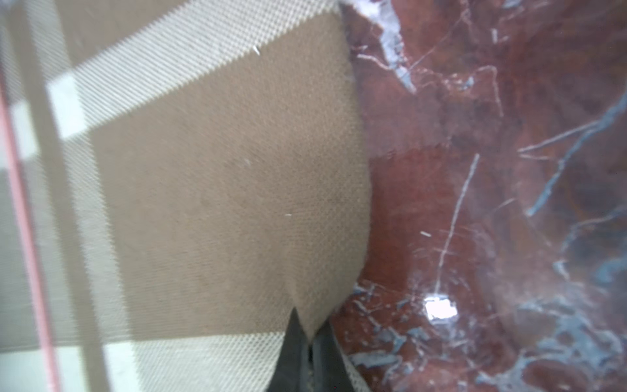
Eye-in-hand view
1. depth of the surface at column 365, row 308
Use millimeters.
The surface at column 365, row 308 sits about 102 millimeters away.
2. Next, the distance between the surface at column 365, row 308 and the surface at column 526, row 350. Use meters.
I'd say 0.06 meters.
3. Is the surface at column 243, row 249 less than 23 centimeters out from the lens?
Yes.
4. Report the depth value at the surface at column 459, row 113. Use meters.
Looks like 0.09 meters.
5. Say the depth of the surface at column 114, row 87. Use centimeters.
The depth is 11 centimeters.
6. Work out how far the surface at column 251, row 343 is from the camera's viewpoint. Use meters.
Somewhere near 0.10 meters.
